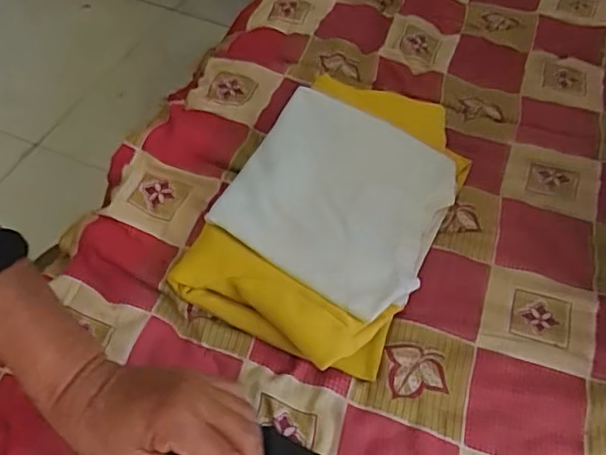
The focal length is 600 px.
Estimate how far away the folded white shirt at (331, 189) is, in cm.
61.8
